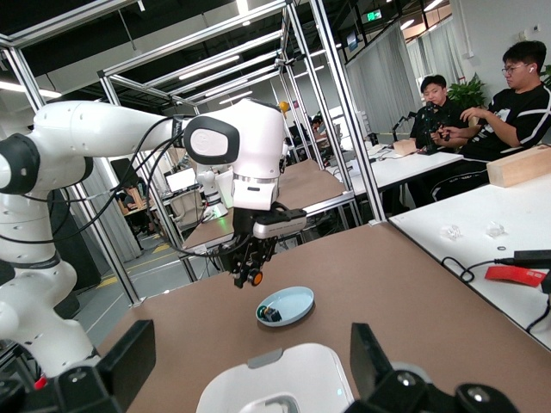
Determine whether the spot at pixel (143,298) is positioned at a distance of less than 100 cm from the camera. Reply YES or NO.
NO.
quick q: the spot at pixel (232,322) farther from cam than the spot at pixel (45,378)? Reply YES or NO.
YES.
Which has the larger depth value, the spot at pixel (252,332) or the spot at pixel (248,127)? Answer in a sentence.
For the spot at pixel (252,332) versus the spot at pixel (248,127), the deeper object is the spot at pixel (252,332).
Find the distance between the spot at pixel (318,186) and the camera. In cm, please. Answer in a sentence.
From where the picture was taken, the spot at pixel (318,186) is about 252 cm away.
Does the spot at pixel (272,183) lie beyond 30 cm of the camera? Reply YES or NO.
YES.
